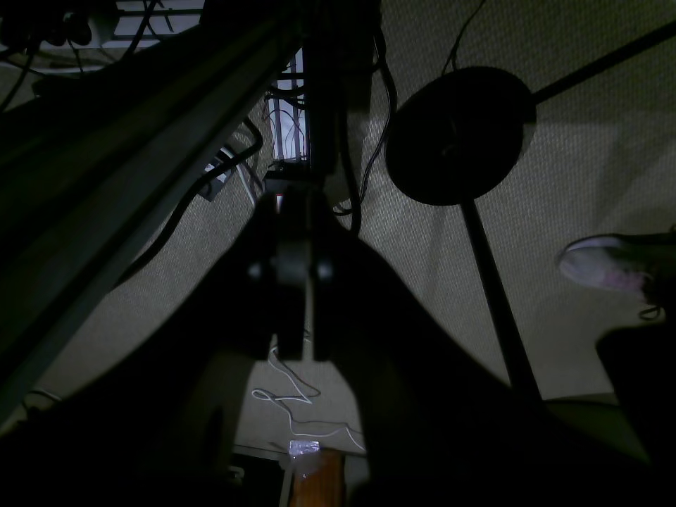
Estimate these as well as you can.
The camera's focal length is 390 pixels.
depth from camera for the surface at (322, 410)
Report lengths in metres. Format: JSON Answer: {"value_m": 1.277}
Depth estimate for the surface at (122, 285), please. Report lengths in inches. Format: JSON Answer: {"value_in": 38.1}
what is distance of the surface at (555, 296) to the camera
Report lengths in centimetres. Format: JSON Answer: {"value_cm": 85.9}
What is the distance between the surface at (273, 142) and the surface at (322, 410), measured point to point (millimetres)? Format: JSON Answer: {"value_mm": 950}
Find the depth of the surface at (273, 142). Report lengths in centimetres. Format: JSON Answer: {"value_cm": 64.4}
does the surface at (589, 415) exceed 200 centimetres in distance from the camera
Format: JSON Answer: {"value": false}
